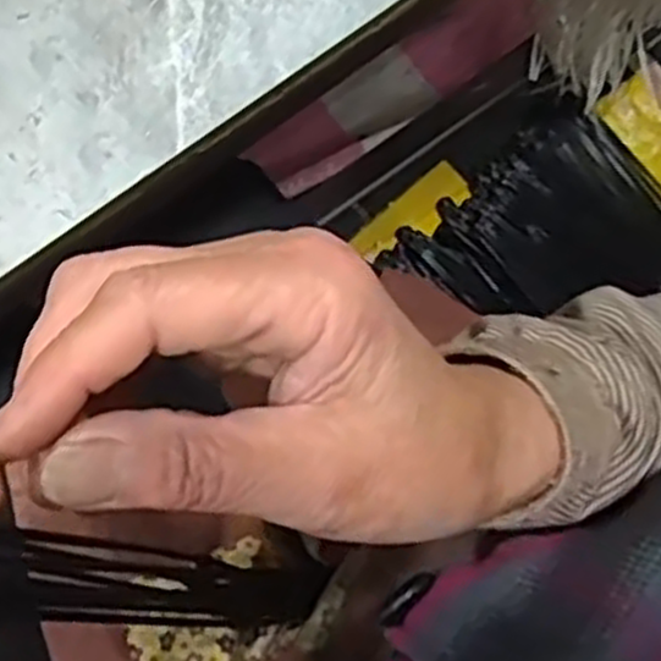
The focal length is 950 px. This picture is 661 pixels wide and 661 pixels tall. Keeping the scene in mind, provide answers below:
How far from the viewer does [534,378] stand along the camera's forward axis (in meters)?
0.288

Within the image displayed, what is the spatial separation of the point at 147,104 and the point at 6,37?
0.069 m

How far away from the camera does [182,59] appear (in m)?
0.391

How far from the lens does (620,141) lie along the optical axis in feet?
4.281

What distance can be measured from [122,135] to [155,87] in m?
0.025

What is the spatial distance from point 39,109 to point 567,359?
8.95 inches

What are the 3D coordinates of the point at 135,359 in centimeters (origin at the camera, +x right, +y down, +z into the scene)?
(-4.3, 0.6, 20.7)

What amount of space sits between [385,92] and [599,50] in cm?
31.6

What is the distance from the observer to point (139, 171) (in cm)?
38.1

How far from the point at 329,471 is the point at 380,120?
1.176 meters

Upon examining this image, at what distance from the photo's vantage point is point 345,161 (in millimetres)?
1234

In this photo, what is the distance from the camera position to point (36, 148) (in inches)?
14.72

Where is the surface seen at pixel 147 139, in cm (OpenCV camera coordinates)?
(-7.6, -7.9, 38.2)

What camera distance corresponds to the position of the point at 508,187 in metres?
1.199

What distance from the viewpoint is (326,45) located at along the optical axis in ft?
1.319

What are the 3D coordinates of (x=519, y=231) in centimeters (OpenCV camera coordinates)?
(22.1, -12.2, 117.5)

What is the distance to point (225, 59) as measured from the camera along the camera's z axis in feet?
1.294
